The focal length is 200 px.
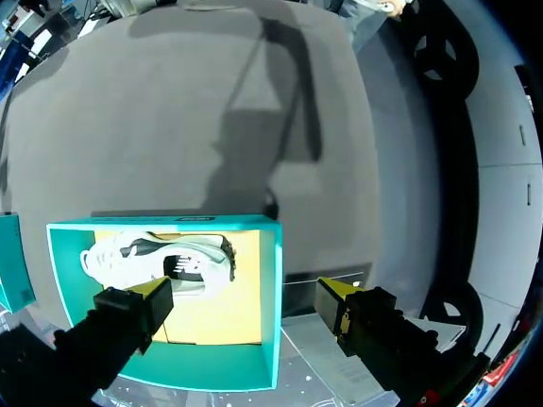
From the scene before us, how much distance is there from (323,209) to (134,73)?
518 mm

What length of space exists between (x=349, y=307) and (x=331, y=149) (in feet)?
1.192

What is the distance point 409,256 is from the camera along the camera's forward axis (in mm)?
445

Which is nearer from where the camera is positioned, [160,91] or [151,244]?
[151,244]

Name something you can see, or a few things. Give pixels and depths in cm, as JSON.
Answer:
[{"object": "white shoe", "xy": [161, 260], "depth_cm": 23.6}]

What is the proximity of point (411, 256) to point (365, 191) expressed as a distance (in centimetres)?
25.6

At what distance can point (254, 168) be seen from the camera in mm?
359

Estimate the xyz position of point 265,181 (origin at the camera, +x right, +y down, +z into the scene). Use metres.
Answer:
(-0.010, -0.040, 0.364)

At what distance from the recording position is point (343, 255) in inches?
15.72

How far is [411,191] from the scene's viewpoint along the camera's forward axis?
0.440m

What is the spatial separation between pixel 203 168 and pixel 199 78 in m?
0.195

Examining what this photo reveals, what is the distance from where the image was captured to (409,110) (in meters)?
0.441

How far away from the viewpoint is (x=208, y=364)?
11.44 inches

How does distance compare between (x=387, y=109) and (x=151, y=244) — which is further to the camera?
(x=387, y=109)

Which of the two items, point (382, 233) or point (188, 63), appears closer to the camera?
point (188, 63)

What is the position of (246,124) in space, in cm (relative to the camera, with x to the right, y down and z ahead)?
(-4.6, -15.0, 35.4)

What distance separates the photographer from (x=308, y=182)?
0.380 m

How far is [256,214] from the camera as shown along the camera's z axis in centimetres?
36.1
